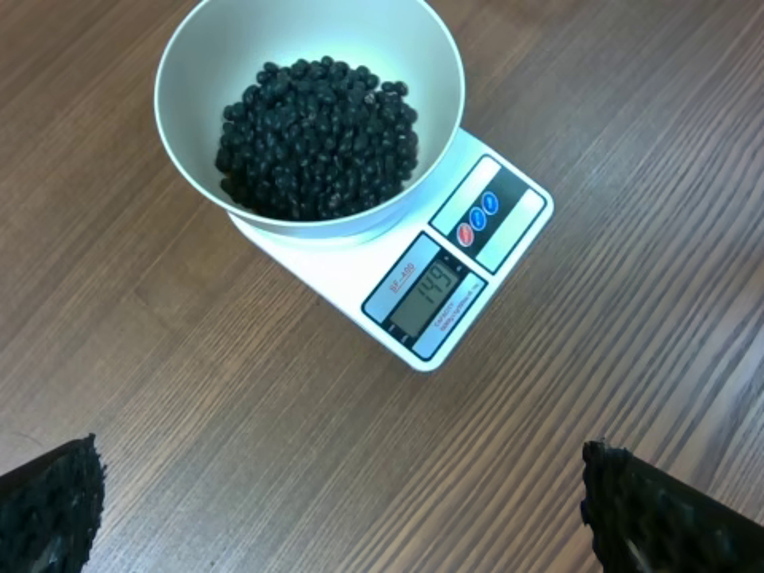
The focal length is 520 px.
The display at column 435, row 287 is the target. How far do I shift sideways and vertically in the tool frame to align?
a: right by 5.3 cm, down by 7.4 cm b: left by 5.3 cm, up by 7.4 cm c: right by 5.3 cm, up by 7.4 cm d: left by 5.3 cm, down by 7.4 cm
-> a
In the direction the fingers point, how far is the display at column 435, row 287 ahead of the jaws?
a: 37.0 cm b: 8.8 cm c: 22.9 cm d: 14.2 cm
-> c
